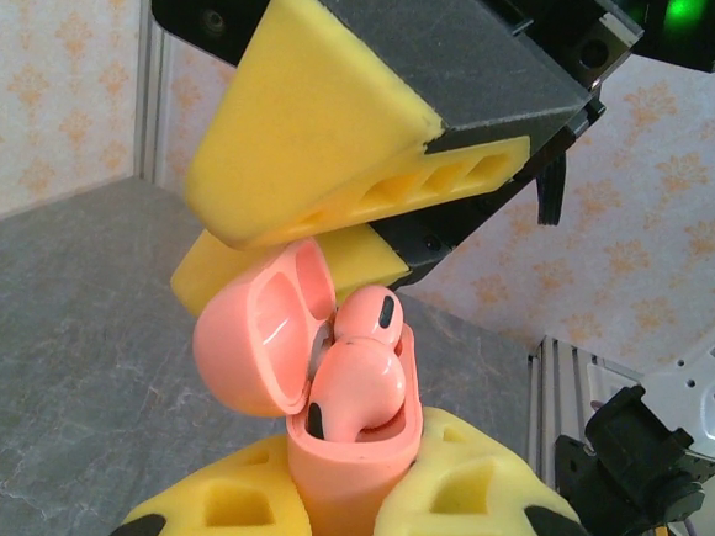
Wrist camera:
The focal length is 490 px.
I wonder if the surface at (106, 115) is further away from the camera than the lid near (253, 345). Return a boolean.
True
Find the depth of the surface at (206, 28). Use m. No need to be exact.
I'd estimate 0.15 m.
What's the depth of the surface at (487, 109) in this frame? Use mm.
That's 75 mm.
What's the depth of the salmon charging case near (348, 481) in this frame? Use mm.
About 68 mm from the camera.
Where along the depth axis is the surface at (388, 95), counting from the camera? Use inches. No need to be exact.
About 3 in from the camera.
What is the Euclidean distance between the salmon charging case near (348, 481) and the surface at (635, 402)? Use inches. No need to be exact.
Straight line: 16 in.
